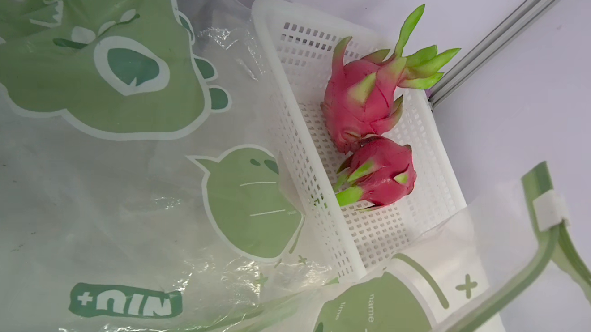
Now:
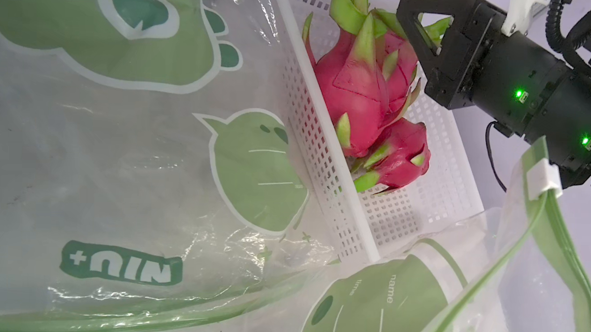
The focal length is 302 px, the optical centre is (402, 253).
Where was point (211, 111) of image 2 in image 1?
[203, 152]
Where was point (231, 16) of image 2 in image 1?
[220, 61]
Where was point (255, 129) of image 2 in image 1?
[245, 164]
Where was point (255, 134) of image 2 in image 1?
[246, 169]
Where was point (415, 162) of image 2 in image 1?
[399, 180]
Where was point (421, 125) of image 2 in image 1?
[407, 147]
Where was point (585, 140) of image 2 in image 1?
moved
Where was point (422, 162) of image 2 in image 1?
[407, 181]
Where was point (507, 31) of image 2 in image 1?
moved
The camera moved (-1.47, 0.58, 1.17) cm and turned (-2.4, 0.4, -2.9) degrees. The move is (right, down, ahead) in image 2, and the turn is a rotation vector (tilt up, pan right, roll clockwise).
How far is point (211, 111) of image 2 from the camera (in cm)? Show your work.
Same point in image 1: (203, 152)
Lens distortion: small, but non-square pixels can throw off triangulation
Depth by eye: about 23.2 cm
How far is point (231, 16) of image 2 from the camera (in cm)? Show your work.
Same point in image 1: (220, 61)
Lens distortion: small, but non-square pixels can throw off triangulation
Depth by eye: about 26.9 cm
